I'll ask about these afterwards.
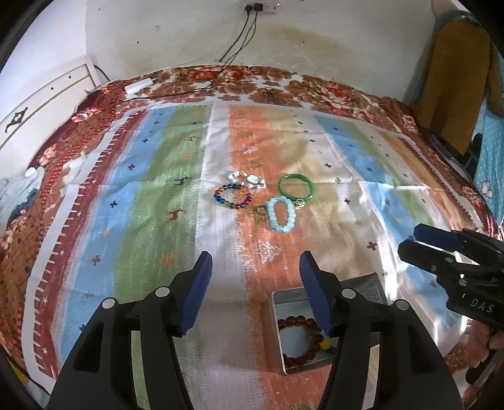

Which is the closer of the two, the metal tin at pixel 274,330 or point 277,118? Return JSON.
{"value": "metal tin at pixel 274,330"}

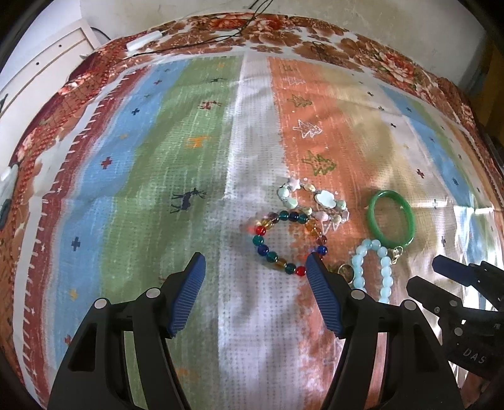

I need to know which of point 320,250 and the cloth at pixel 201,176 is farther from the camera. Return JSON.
{"value": "cloth at pixel 201,176"}

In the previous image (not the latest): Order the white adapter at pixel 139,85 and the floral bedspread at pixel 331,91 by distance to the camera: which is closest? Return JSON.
{"value": "white adapter"}

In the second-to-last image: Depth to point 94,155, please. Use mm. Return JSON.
{"value_mm": 372}

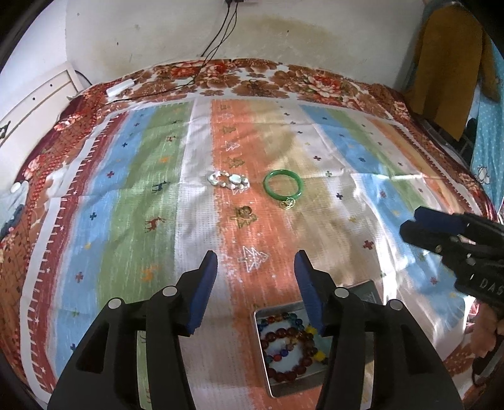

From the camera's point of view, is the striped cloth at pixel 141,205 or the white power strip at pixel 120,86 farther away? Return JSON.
{"value": "white power strip"}

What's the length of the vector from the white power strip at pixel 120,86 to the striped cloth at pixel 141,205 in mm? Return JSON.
{"value_mm": 777}

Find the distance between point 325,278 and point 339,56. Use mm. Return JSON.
{"value_mm": 1198}

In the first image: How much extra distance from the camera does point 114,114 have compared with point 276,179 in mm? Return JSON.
{"value_mm": 128}

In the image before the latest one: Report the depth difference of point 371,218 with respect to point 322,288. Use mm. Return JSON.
{"value_mm": 94}

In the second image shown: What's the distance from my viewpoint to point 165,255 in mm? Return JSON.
{"value_mm": 150}

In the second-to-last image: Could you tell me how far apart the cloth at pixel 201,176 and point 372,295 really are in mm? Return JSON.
{"value_mm": 204}

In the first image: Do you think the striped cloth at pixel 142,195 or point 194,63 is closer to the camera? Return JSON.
{"value": "striped cloth at pixel 142,195"}

